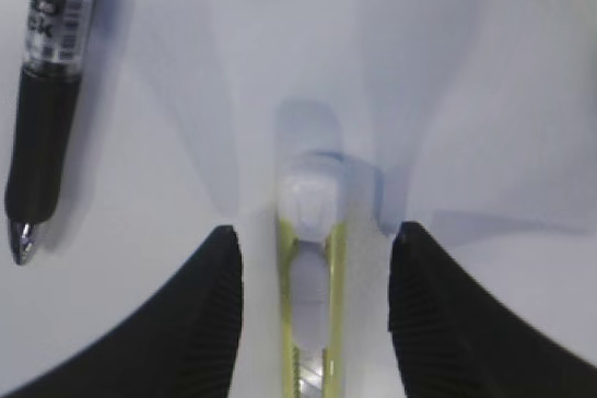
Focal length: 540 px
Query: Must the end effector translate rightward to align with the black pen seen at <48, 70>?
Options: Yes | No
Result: No
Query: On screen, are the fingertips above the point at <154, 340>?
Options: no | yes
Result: yes
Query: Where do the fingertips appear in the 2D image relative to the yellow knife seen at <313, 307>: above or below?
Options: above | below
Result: above
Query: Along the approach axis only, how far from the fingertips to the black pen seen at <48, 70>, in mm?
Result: 8 millimeters
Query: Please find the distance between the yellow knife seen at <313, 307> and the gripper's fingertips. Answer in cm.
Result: 1.6 centimeters
